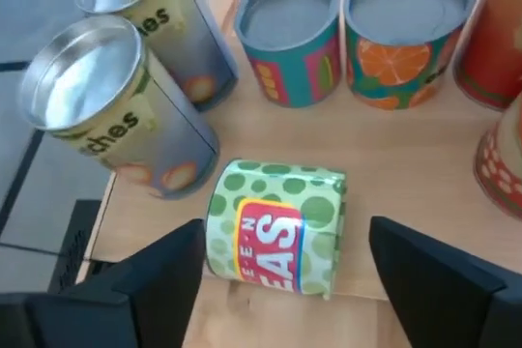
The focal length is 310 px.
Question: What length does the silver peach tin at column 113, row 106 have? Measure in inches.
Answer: 4.5 in end to end.

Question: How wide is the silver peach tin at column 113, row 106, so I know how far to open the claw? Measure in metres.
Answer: I'd put it at 0.059 m.

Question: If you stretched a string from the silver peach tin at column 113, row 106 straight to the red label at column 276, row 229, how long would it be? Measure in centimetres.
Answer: About 9.0 cm.

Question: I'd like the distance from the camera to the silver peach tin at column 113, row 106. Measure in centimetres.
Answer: Looks like 13.7 cm.

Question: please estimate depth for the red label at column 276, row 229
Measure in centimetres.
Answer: About 13.8 cm.

